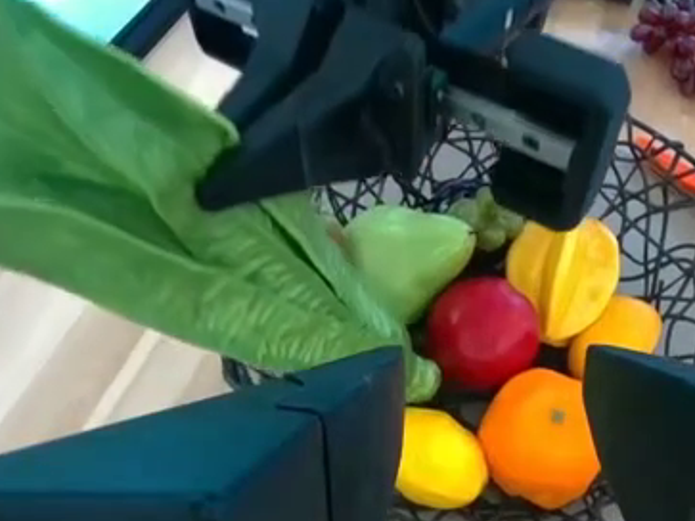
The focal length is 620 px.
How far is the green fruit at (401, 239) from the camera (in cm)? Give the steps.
True span ≈ 6.6 cm
Opposite edges: (371, 209), (447, 285)
Apparent span = √((447 − 371)² + (285 − 209)²) = 107 px
Distance from the camera = focal length × true span ÷ apparent span = 620 × 6.6 ÷ 107 = 38.2 cm
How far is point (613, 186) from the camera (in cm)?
44.4
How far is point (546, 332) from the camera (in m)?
0.39
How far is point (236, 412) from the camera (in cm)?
6.3
